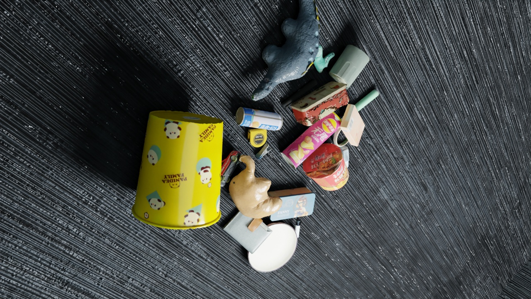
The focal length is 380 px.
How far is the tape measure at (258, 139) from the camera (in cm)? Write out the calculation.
Edge pixels: (247, 138), (267, 138)
Physical size across the line of sight ≈ 5.9 cm
Size in the image = 267 - 247 = 20 px
Depth = focal length · physical size / size in the image = 380 · 5.9 / 20 = 112.1 cm
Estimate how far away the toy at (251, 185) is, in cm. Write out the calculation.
Edge pixels: (241, 155), (274, 212)
Physical size across the line of sight ≈ 20.0 cm
Size in the image = √((274 - 241)² + (212 - 155)²) = 66 px
Depth = focal length · physical size / size in the image = 380 · 20.0 / 66 = 115.2 cm
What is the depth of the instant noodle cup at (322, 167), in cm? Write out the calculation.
Edge pixels: (313, 151), (346, 183)
Physical size across the line of sight ≈ 15.0 cm
Size in the image = √((346 - 313)² + (183 - 151)²) = 46 px
Depth = focal length · physical size / size in the image = 380 · 15.0 / 46 = 123.9 cm
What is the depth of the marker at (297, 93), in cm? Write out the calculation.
Edge pixels: (283, 106), (316, 80)
Physical size across the line of sight ≈ 13.0 cm
Size in the image = √((316 - 283)² + (106 - 80)²) = 42 px
Depth = focal length · physical size / size in the image = 380 · 13.0 / 42 = 117.6 cm
